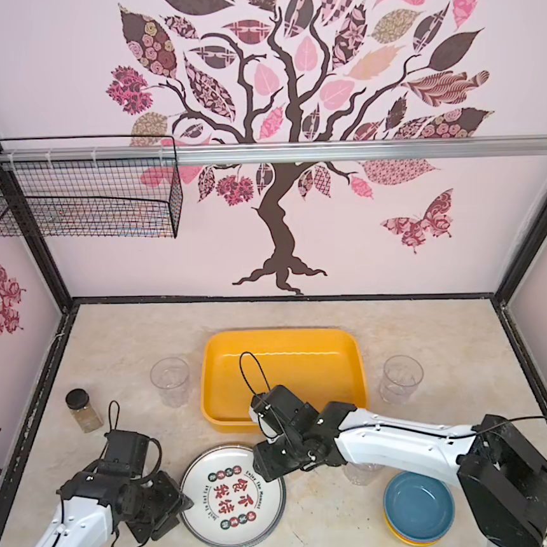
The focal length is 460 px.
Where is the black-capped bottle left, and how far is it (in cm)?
(86, 418), 93.7 cm
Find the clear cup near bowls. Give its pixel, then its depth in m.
(361, 474), 0.889 m
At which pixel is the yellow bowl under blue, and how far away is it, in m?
(411, 543), 0.787 m
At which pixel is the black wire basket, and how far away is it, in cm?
(117, 200), 81.2 cm
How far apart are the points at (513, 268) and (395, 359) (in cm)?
46.1
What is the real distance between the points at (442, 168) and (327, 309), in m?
0.422
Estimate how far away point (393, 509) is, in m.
0.822
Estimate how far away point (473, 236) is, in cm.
116.0
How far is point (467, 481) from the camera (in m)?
0.475
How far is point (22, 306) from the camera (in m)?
1.078
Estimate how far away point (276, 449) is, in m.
0.776
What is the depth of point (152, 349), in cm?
115.3
